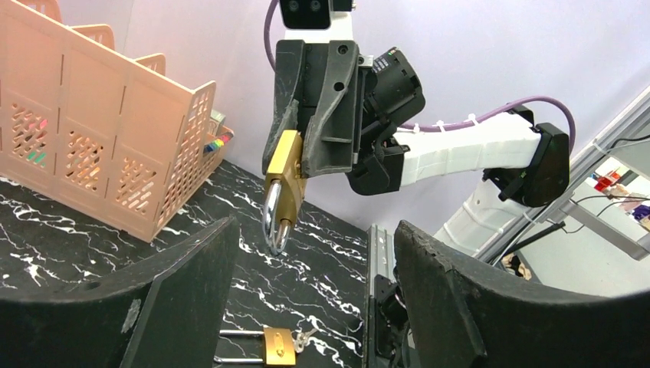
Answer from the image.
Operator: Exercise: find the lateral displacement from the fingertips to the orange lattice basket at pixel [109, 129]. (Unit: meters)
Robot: Estimate: 0.282 m to the left.
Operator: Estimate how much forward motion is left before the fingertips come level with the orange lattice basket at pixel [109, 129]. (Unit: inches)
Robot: Roughly 10.3 in.
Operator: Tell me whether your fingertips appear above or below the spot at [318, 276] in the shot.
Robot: In the shot, the fingertips are above the spot at [318, 276].
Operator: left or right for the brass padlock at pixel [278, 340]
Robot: I'd say left.
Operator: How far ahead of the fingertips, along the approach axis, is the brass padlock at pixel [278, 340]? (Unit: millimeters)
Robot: Around 57 mm forward.
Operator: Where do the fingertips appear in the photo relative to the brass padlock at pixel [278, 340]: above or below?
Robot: The fingertips appear above the brass padlock at pixel [278, 340] in the photo.
